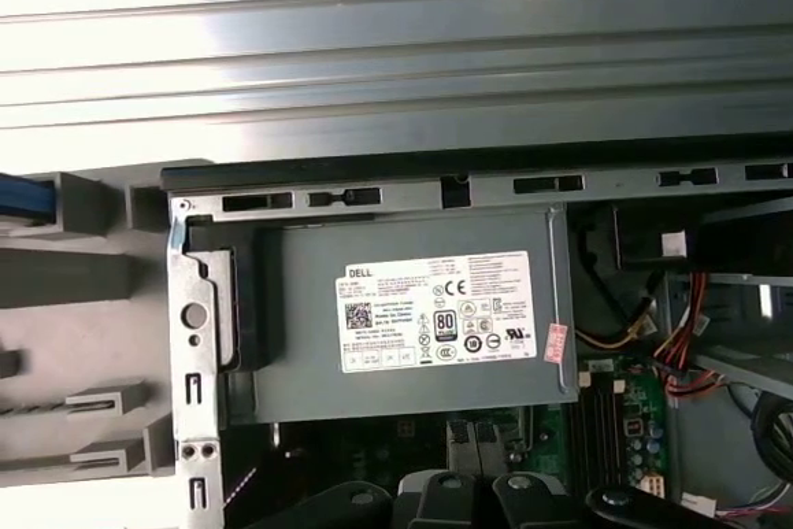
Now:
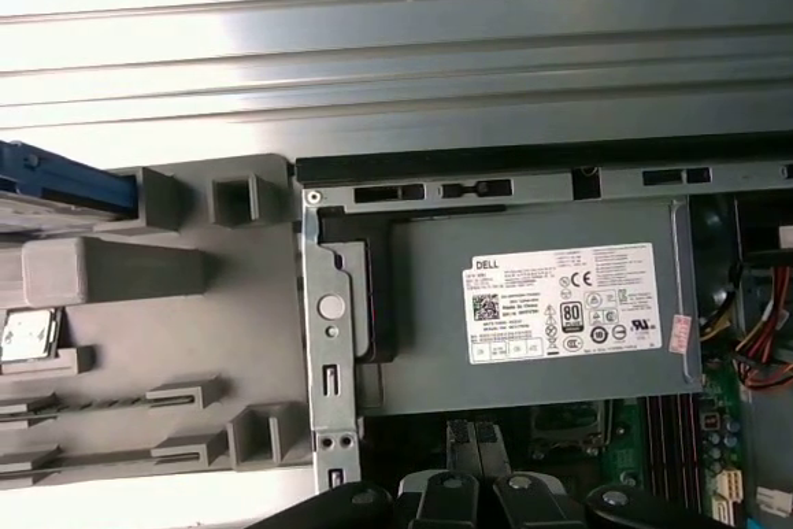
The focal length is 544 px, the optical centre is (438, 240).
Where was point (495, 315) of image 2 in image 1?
[367, 324]
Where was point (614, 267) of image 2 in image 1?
[488, 276]
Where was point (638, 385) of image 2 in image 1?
[515, 394]
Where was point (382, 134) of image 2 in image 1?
[310, 139]
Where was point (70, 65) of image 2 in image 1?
out of view
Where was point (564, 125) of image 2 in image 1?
[493, 129]
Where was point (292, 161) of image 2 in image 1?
[219, 165]
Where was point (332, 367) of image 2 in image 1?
[195, 376]
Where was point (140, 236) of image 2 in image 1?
[64, 241]
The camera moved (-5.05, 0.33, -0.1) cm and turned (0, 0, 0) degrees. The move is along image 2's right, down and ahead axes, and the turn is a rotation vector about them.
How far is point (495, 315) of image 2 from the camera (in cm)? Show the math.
Match in image 1: (367, 324)
Lens distortion: small
With the camera's turn undone = (367, 324) rotated by (0, 0, 0) degrees = (367, 324)
Parallax in x = 367 - 495 = -128 px
Pixels from centre = 367 - 438 = -71 px
Depth = (focal length × move right - pixels from centre × move ahead) / parallax = (544 × (-5.05) - (-71) × (-0.1)) / (-128) = (-2747.2 - 7.1) / (-128) = -2754.3 / (-128) = 21.5 cm
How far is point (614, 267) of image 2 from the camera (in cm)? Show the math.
Match in image 1: (488, 276)
Lens distortion: small
With the camera's turn undone = (488, 276) rotated by (0, 0, 0) degrees = (488, 276)
Parallax in x = 488 - 614 = -126 px
Pixels from centre = 488 - 438 = 50 px
Depth = (focal length × move right - pixels from centre × move ahead) / parallax = (544 × (-5.05) - 50 × (-0.1)) / (-126) = (-2747.2 - (-5)) / (-126) = -2742.2 / (-126) = 21.8 cm
